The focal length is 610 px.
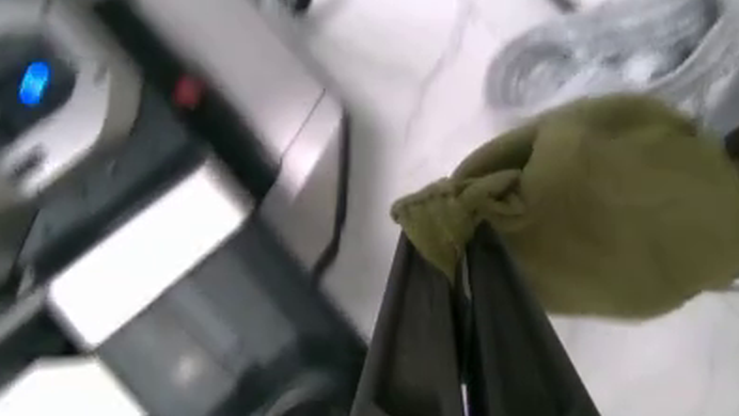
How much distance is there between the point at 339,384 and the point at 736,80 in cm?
37.0

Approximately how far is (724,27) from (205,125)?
1.607ft

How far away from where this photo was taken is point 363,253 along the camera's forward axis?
917 mm

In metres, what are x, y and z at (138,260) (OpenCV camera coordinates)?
(-0.158, 0.037, 0.421)

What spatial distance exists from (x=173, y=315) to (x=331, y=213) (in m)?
0.285

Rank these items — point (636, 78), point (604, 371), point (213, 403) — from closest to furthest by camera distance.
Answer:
point (213, 403)
point (636, 78)
point (604, 371)

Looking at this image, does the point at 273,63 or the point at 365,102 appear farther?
the point at 365,102

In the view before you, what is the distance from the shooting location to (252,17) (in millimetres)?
685

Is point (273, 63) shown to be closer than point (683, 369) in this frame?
Yes

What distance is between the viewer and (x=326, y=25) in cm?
93.9

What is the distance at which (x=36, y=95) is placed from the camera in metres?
0.434

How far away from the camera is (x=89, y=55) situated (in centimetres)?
43.2

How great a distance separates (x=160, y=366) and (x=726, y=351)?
87.5cm

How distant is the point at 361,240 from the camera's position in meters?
0.918

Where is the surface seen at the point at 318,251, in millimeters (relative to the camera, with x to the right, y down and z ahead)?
(-55, 49, 675)

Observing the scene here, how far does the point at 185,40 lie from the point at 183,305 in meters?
0.364

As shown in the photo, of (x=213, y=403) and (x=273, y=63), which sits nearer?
(x=213, y=403)

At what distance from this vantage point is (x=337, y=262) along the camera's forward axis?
2.990 feet

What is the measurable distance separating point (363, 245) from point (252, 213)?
0.483 m

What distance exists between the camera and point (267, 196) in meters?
0.661

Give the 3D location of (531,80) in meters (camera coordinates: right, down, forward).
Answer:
(0.162, -0.127, 0.604)

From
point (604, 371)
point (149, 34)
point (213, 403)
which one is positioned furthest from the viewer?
point (604, 371)

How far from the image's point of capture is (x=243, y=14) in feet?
2.247
